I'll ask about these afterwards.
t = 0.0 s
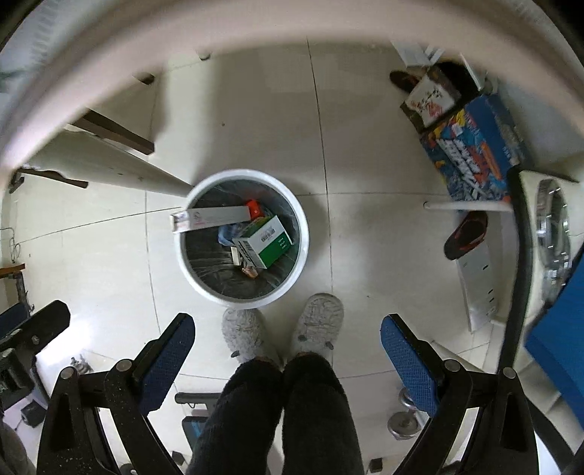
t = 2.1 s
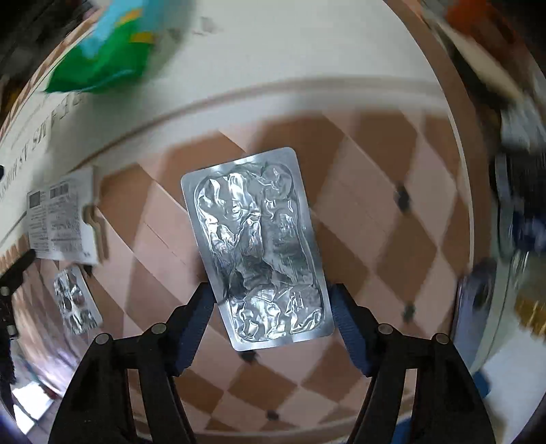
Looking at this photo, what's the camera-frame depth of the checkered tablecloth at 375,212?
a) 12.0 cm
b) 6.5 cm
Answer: a
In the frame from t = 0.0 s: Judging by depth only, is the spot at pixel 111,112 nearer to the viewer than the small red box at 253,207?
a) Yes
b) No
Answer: b
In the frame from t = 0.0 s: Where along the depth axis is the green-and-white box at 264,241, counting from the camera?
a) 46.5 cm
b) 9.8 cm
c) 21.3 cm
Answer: a
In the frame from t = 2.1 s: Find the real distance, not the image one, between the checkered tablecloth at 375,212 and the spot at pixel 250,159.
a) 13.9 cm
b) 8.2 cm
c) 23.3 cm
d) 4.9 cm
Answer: b
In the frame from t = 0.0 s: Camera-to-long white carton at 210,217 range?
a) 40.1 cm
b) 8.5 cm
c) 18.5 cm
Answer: a
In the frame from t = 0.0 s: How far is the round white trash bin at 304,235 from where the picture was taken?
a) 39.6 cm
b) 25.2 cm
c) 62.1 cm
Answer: a
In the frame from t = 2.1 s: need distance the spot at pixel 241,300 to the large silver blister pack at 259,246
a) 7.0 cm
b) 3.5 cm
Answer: b
